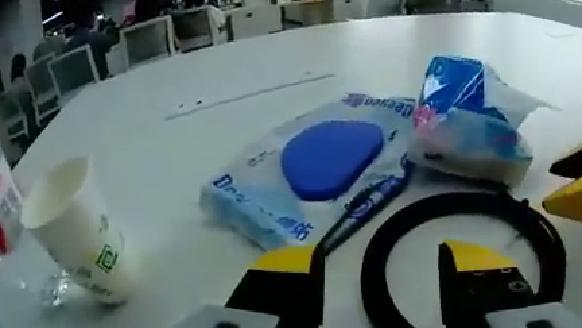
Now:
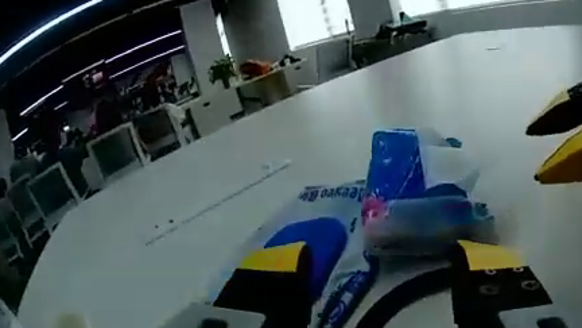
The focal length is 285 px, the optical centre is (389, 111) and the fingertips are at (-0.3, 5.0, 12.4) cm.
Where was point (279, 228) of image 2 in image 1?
[317, 123]
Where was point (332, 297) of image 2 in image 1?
[361, 193]
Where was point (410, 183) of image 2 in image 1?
[471, 98]
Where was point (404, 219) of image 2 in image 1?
[454, 132]
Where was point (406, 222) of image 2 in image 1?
[454, 135]
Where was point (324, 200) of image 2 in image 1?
[367, 108]
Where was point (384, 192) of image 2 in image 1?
[438, 105]
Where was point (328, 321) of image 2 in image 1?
[352, 216]
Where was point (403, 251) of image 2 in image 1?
[440, 166]
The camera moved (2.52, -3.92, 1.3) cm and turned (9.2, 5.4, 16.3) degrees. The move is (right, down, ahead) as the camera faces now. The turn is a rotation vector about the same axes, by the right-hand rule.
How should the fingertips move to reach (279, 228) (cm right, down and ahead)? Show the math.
In image 1: (317, 123)
Lens distortion: too large to triangulate
Estimated depth ≈ 25.2 cm
Right of the camera ≈ -11.0 cm
Down from the camera ≈ 11.7 cm
Offset = (right, down, depth) − fingertips = (-11.0, 11.7, 25.2) − (-0.3, 5.0, 12.4) = (-10.7, 6.7, 12.8) cm
Would closing now pinch that exact spot? no
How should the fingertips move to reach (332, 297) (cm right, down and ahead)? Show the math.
In image 1: (361, 193)
Lens distortion: too large to triangulate
Estimated depth ≈ 17.5 cm
Right of the camera ≈ -4.3 cm
Down from the camera ≈ 13.7 cm
Offset = (right, down, depth) − fingertips = (-4.3, 13.7, 17.5) − (-0.3, 5.0, 12.4) = (-4.0, 8.7, 5.1) cm
Would closing now pinch that exact spot? no
